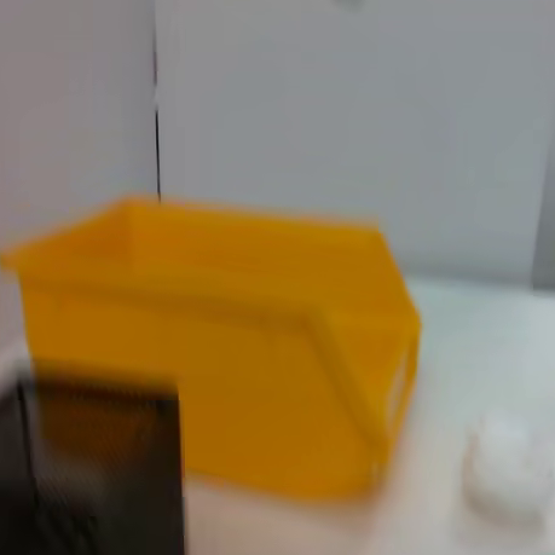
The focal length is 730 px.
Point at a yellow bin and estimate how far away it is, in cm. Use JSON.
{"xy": [278, 322], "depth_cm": 37.7}
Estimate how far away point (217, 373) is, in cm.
40.1
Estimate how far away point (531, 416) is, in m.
0.530
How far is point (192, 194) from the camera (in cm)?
86.0
